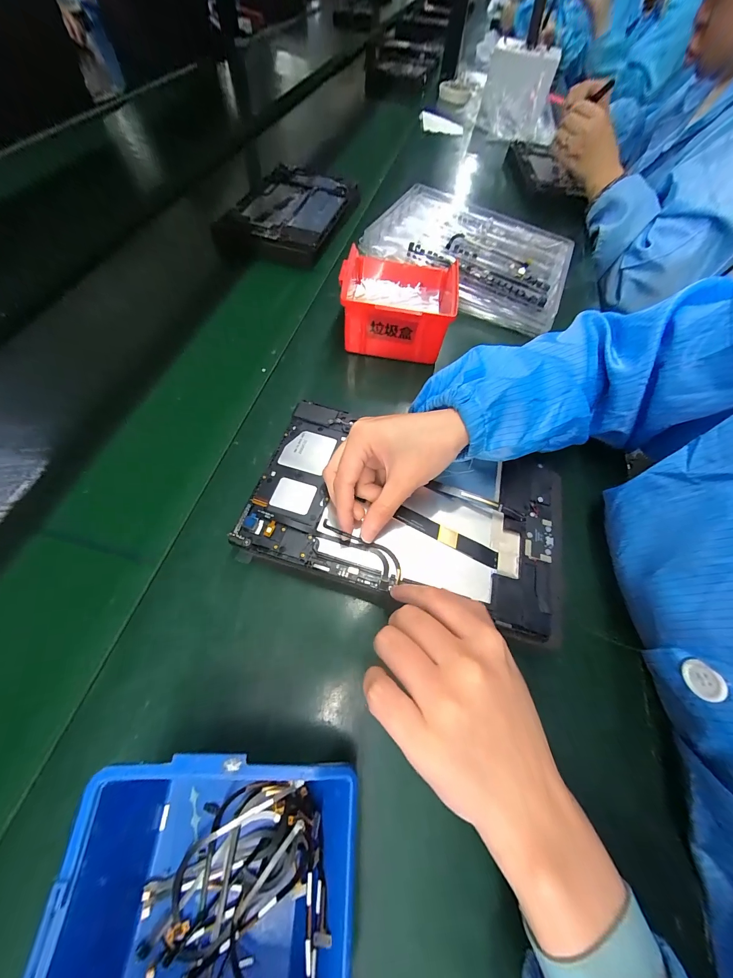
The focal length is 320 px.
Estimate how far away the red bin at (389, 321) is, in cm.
39.0
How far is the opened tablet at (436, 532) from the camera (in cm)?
26.9
